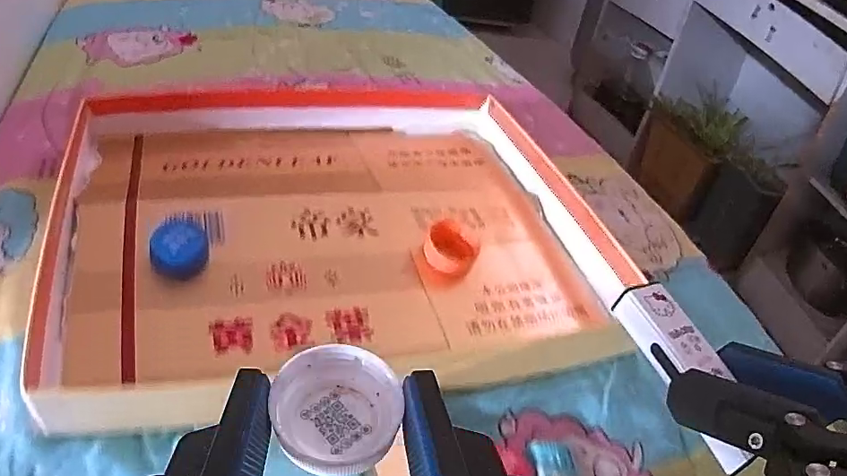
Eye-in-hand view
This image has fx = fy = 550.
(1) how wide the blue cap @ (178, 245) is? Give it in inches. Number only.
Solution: 1.2
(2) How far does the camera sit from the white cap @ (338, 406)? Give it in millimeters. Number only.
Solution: 116
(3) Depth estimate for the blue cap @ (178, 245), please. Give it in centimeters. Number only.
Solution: 26.1
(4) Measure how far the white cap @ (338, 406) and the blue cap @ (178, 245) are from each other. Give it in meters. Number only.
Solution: 0.168
